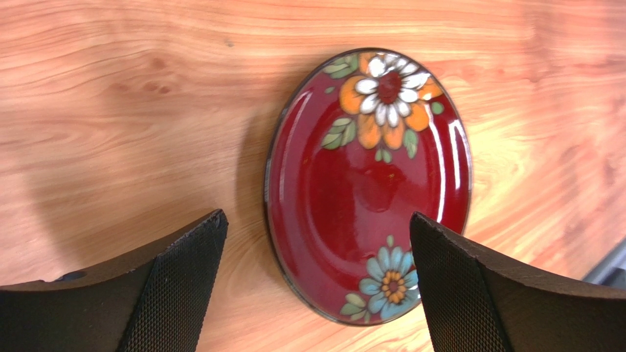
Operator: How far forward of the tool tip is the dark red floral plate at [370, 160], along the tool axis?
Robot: 0.050 m
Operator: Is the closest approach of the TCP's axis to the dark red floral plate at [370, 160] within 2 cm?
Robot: no
